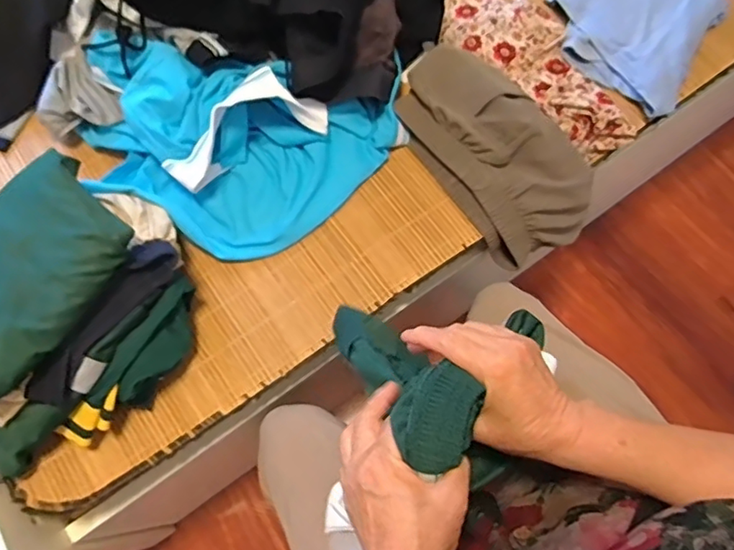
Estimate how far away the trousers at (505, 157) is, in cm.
77.9
